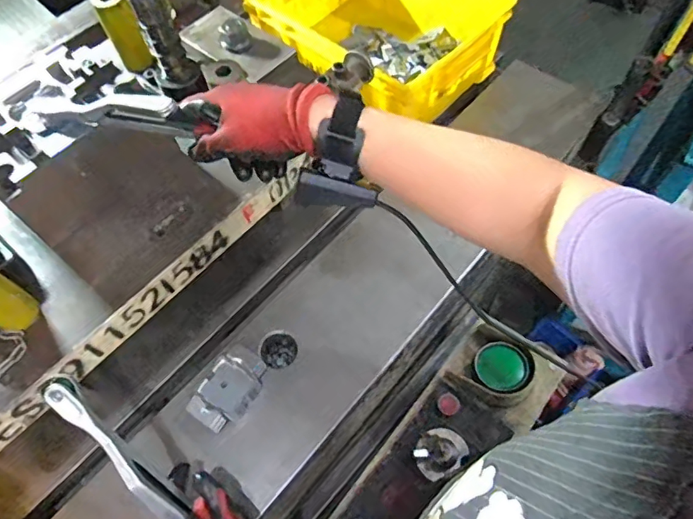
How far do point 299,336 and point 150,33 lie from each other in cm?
38.9

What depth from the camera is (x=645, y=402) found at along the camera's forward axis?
10.85 inches

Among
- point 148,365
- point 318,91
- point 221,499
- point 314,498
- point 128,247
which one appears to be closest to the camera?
point 318,91

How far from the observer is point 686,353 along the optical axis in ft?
0.854

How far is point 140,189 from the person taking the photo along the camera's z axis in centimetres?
57.9

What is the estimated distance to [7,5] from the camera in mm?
1085

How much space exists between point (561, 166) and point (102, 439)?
436 mm

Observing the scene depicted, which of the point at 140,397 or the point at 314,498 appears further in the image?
the point at 314,498

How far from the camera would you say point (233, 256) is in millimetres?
677

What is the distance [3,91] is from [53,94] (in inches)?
2.13

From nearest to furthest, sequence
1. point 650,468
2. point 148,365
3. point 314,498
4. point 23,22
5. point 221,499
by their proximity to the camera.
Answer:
point 650,468 → point 221,499 → point 148,365 → point 314,498 → point 23,22

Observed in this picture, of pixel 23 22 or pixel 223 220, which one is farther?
pixel 23 22

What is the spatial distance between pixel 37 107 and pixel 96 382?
0.307m

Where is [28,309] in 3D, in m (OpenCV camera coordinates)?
(-0.308, 0.048, 0.487)

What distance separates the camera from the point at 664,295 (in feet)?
0.921

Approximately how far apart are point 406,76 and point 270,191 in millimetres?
319

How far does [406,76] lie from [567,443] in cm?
61.1

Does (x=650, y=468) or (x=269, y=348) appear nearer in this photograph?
(x=650, y=468)

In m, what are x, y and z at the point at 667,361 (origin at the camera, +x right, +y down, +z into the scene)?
(0.175, 0.056, 0.275)

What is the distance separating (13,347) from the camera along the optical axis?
49.4 centimetres

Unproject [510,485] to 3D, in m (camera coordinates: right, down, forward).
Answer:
(0.100, 0.138, 0.307)

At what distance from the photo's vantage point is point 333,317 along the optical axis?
64.4 cm

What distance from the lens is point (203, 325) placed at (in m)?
0.647
